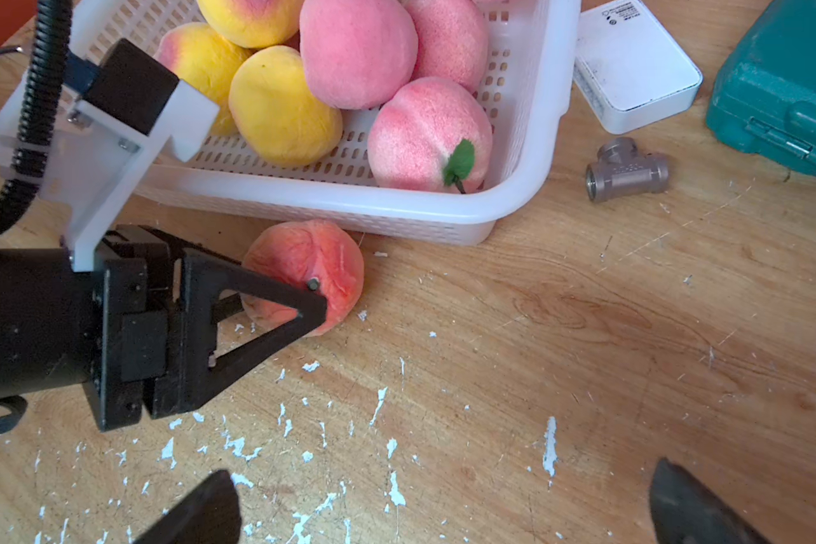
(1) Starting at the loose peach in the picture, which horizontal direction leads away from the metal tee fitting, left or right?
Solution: Left.
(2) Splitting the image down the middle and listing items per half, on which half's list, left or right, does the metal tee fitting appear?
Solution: Right.
